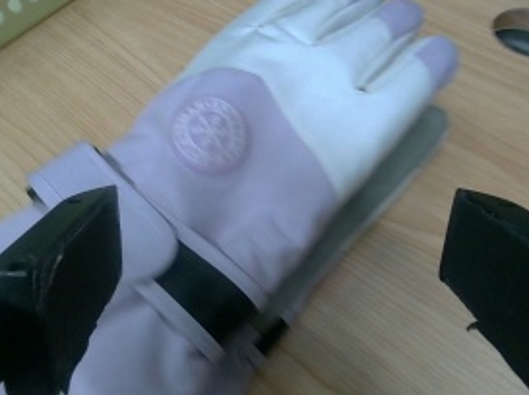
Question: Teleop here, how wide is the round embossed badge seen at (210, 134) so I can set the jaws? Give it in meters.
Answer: The physical width of the round embossed badge seen at (210, 134) comes out to 0.027 meters.

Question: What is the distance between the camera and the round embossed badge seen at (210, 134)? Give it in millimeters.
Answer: The distance from the camera to the round embossed badge seen at (210, 134) is 154 millimeters.

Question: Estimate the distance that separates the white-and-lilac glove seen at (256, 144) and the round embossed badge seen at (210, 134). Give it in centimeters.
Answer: Going straight from the white-and-lilac glove seen at (256, 144) to the round embossed badge seen at (210, 134) covers 1.8 centimeters.

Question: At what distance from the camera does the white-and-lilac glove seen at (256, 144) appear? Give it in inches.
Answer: The distance between the lens and the white-and-lilac glove seen at (256, 144) is 6.2 inches.

